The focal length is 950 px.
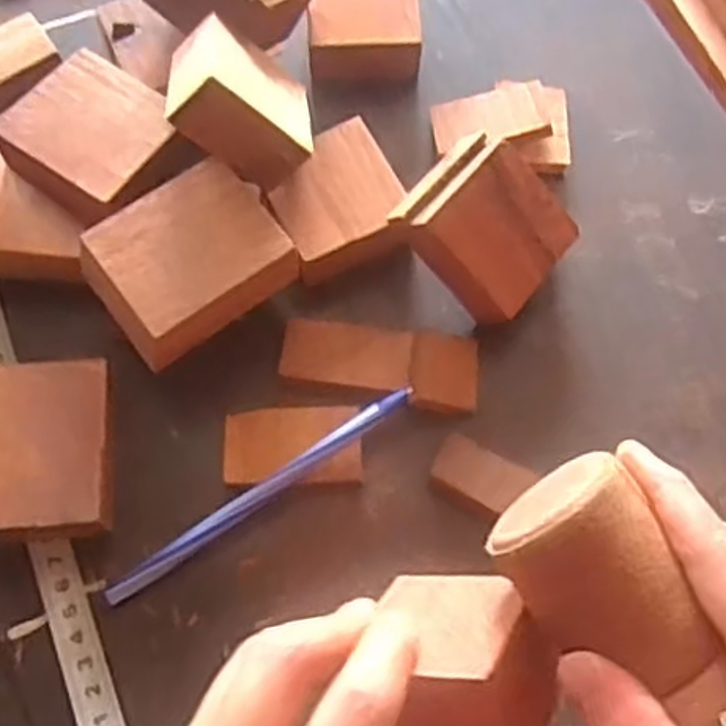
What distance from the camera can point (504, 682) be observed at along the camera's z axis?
0.296m

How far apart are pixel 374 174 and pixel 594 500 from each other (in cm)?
18.7

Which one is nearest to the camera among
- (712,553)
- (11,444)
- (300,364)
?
(712,553)

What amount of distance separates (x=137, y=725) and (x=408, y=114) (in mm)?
287

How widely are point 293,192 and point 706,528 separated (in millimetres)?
217

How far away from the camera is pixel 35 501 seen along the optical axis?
1.173 ft

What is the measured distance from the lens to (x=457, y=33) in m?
0.473

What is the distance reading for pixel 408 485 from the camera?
0.389m

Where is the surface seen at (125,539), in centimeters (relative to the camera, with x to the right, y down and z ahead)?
(-9.3, 6.8, 38.5)

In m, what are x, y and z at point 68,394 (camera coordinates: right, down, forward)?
(-0.113, 0.011, 0.373)

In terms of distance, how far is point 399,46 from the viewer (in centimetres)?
44.4

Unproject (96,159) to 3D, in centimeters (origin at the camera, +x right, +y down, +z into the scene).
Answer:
(-10.7, -8.2, 37.9)

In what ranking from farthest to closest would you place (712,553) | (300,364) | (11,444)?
(300,364)
(11,444)
(712,553)

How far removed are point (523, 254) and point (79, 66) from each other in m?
0.204

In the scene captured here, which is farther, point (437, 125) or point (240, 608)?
point (437, 125)

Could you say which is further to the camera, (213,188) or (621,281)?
(621,281)

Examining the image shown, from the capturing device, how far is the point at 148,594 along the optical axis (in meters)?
0.377

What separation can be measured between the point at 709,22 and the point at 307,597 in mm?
1359

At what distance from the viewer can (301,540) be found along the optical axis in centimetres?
38.6

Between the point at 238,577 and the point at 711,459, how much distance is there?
0.198 m

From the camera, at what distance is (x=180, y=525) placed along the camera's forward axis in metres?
0.383

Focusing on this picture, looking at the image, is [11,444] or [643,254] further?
[643,254]

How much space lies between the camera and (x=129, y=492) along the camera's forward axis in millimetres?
393
